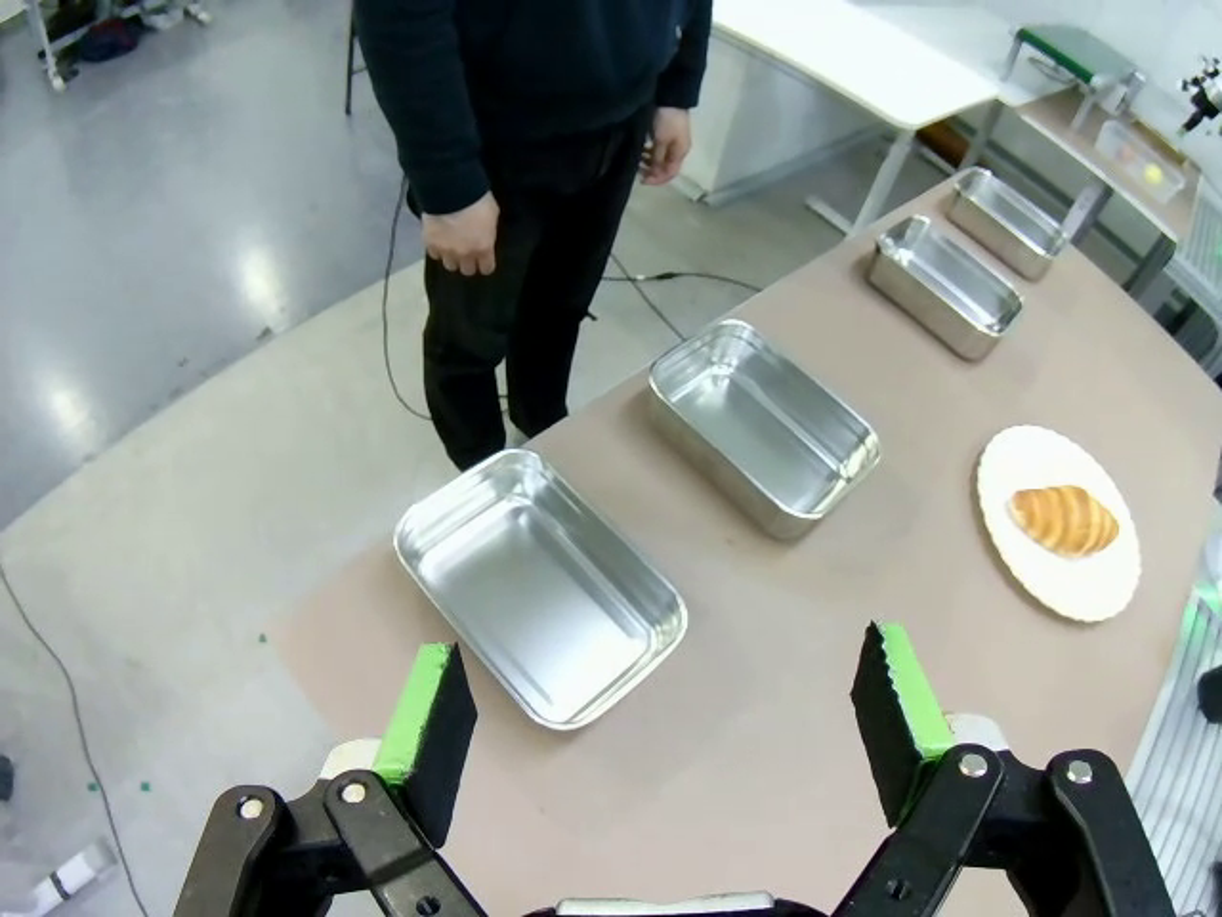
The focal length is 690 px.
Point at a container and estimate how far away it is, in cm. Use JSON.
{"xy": [783, 447], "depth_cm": 60.3}
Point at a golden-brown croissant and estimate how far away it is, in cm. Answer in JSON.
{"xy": [1062, 516], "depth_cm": 56.5}
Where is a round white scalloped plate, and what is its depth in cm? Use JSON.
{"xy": [1093, 587], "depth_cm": 55.8}
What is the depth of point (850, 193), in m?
2.45
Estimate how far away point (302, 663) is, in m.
0.44
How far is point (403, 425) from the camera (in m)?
1.61
